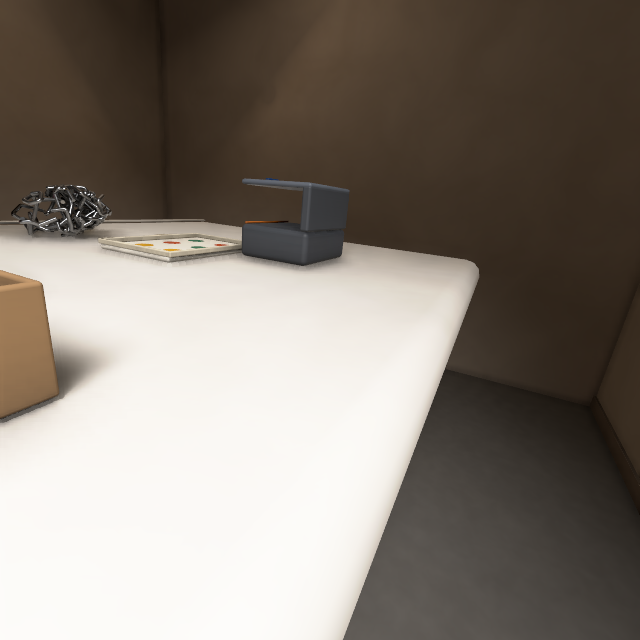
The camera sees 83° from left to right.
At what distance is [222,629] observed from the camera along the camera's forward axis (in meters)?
0.090

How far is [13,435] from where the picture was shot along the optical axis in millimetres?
144

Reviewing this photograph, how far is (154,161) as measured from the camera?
2.415 m

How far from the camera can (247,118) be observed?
2.140 m

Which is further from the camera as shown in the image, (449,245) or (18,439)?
(449,245)

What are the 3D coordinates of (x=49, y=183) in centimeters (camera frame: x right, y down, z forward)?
(-141.4, -71.4, 189.2)

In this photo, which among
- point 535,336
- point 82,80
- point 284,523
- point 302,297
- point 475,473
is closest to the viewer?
point 284,523

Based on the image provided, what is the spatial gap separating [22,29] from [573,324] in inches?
113.36

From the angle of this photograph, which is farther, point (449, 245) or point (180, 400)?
point (449, 245)

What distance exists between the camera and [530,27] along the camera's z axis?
4.878 feet

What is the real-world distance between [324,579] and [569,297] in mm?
1931

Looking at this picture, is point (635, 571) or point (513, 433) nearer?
point (635, 571)

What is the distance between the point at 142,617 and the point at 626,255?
6.569 ft

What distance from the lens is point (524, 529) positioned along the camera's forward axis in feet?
3.320

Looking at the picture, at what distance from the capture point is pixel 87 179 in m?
2.058

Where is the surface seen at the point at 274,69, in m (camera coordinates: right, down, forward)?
(-0.251, -1.382, 1.997)

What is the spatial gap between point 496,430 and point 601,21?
164.0 cm

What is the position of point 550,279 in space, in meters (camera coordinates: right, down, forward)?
(1.067, -0.187, 1.675)

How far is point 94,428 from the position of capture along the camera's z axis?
6.02 inches

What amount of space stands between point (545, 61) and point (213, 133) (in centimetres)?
177.8

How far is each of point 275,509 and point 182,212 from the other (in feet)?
8.913

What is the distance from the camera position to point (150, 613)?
8.9 cm

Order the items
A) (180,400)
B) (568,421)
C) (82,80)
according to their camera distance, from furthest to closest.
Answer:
(82,80) > (568,421) > (180,400)
